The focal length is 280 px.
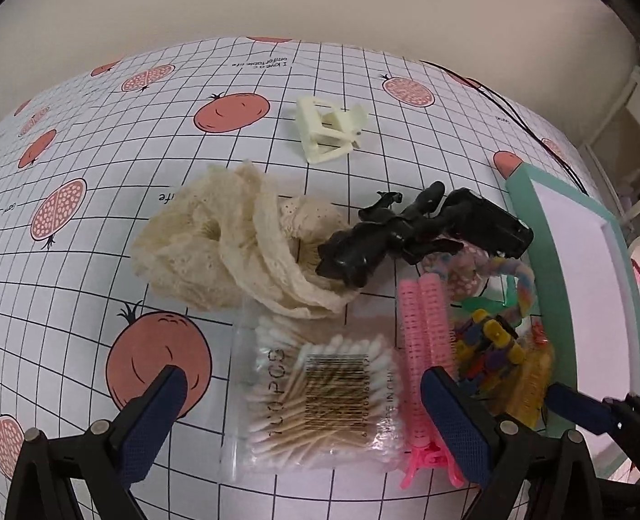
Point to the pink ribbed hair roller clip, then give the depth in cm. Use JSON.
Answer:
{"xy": [425, 339], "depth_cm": 11.8}

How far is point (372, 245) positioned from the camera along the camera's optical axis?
0.126 metres

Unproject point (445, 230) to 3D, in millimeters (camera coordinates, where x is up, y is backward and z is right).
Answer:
(18, -154, 74)

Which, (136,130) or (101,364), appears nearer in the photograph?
(101,364)

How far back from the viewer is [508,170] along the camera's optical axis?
0.744 feet

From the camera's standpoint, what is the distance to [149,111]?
21.3cm

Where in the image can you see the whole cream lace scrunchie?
(230, 245)

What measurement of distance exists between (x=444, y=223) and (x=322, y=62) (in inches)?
10.01

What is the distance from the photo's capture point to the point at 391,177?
19.4 centimetres

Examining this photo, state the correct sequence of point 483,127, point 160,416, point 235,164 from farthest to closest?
1. point 483,127
2. point 235,164
3. point 160,416

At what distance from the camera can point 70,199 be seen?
0.530 ft

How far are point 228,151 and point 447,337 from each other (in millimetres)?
186

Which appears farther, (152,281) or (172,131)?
(172,131)

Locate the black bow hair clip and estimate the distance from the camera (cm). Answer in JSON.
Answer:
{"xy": [375, 245], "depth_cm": 12.6}

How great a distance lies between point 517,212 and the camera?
0.197 m

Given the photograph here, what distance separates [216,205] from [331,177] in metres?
0.092

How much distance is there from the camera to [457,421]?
0.229 ft

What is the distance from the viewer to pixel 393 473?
0.110m

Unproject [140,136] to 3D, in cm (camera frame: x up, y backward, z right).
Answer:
(11.6, -19.5, -15.7)

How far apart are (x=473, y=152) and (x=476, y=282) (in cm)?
14.3
